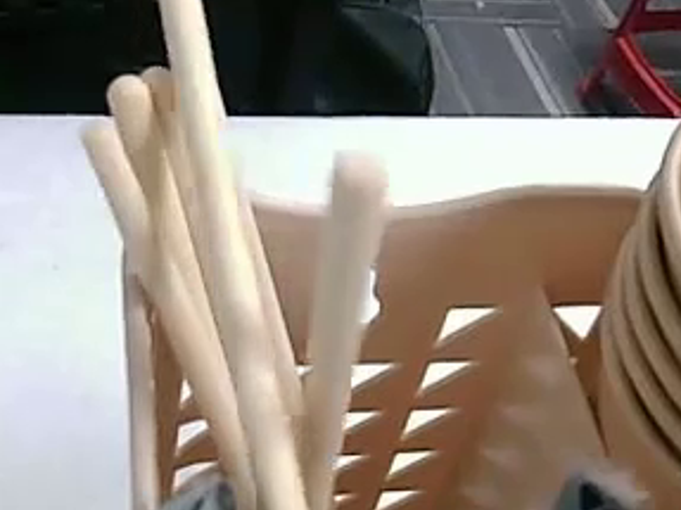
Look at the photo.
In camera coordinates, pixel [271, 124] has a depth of 45.0cm.
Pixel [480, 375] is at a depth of 21.6cm.
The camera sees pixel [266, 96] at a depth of 85.1cm.
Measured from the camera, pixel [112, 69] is 80.2cm away.
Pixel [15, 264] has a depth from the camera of 37.0cm.
